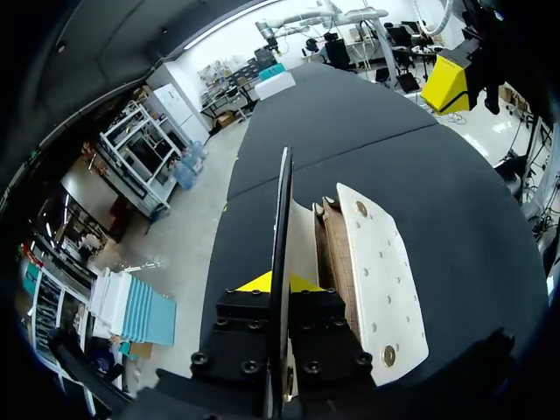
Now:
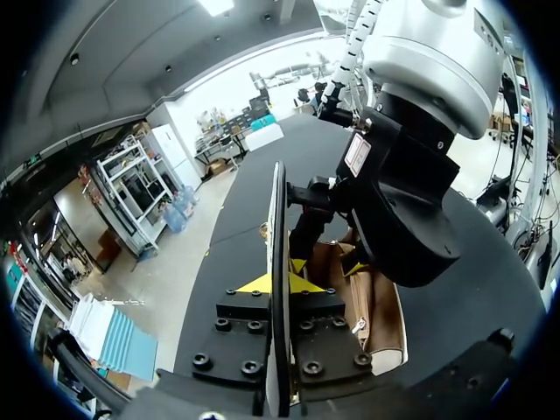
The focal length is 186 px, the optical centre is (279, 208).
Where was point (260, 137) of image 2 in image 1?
[270, 86]
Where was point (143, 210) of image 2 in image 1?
[152, 171]
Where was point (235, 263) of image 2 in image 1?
[256, 218]
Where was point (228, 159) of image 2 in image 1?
[236, 111]
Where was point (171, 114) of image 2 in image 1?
[173, 73]
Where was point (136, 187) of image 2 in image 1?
[143, 150]
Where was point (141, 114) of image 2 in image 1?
[140, 78]
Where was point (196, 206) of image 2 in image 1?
[205, 160]
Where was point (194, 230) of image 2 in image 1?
[205, 184]
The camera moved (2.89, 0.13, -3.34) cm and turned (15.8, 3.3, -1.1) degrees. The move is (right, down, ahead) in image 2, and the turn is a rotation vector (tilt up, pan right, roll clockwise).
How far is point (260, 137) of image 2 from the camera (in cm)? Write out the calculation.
Match in image 1: (270, 86)
Lens distortion: too large to triangulate
Depth ≈ 148.0 cm
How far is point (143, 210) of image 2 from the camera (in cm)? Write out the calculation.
Match in image 1: (152, 171)
Lens distortion: too large to triangulate
Depth ≈ 282.8 cm
